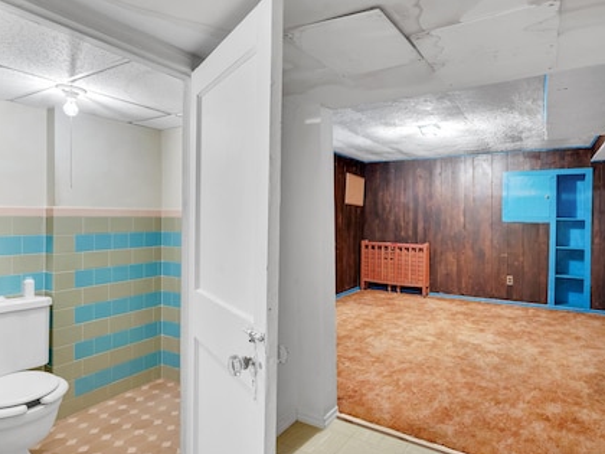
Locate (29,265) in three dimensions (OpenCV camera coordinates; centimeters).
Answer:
(-160, 23, 238)

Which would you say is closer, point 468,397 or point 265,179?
point 265,179

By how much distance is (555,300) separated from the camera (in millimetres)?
4230

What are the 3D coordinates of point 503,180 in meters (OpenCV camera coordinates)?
(2.57, -0.59, 4.46)

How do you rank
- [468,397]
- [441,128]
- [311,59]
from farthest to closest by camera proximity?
[441,128] → [468,397] → [311,59]

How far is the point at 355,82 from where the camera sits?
1.65 meters

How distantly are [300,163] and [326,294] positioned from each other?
0.73m

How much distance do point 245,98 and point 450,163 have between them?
433 cm

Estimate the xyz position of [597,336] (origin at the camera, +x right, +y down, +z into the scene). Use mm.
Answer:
(2819, 1043, 3273)

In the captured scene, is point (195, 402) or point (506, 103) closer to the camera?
point (195, 402)

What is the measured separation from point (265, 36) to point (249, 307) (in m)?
0.74

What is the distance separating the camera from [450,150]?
4271mm

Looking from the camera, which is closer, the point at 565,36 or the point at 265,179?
the point at 265,179

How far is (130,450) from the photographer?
206cm

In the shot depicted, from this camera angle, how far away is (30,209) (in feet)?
7.77

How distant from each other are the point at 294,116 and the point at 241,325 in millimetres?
1270

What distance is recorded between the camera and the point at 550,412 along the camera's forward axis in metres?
2.08

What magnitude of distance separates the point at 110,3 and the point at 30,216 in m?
1.69

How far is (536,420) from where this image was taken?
6.60 feet

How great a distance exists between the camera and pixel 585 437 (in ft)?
6.03

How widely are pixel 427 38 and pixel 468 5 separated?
0.20 m

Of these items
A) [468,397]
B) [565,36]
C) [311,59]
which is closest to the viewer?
[565,36]

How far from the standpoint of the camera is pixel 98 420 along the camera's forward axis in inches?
93.5
